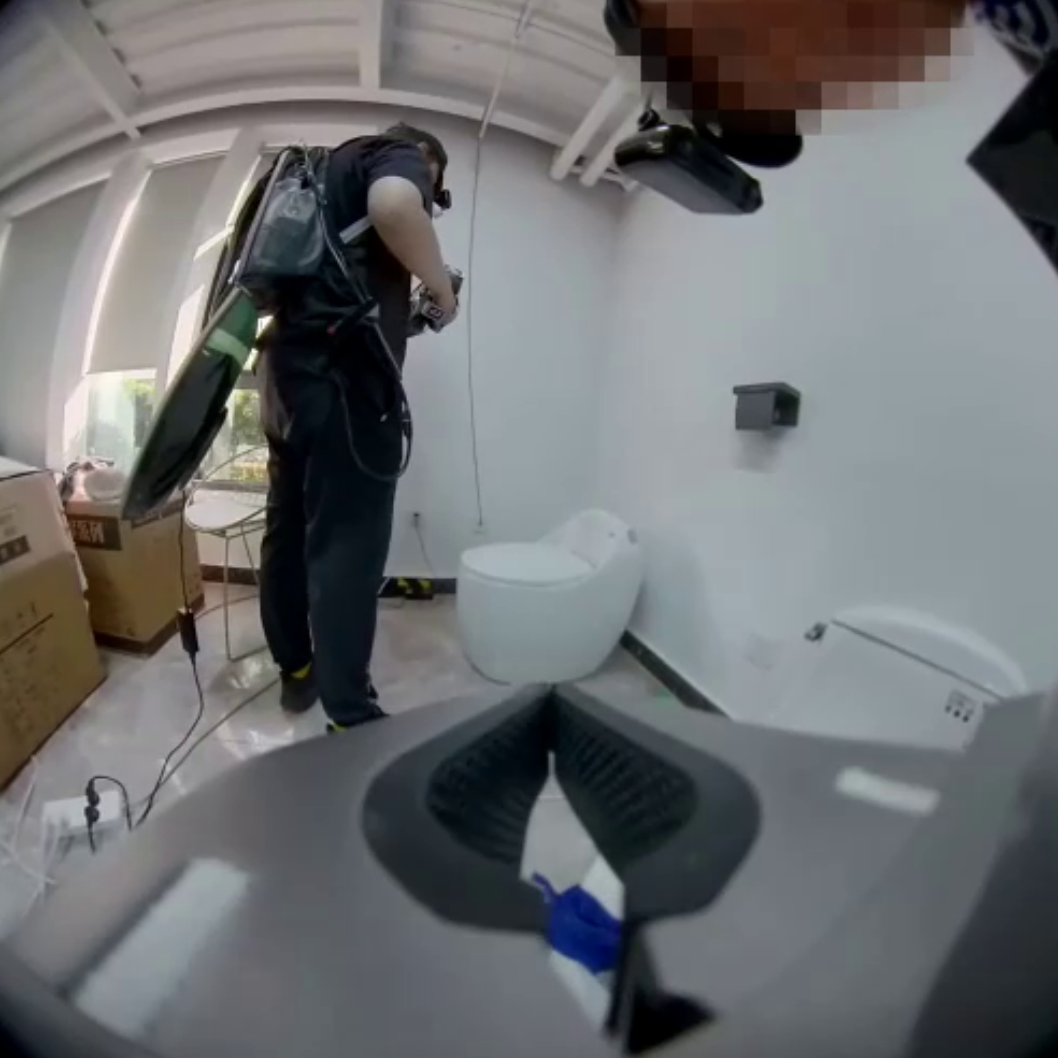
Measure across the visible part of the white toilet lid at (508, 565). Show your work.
Physical size ≈ 41.6 cm
Endpoints: (465, 565), (588, 565)
Size in the image = 588 - 465 = 123 px
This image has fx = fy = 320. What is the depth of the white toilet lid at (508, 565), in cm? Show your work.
Depth = focal length × physical size / size in the image = 320 × 41.6 / 123 = 108.2 cm
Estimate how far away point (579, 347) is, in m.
1.68
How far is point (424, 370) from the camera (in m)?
1.50
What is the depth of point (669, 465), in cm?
127.9
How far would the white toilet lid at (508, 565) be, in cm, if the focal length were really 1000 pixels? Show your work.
Depth = focal length × physical size / size in the image = 1000 × 41.6 / 123 = 338.2 cm
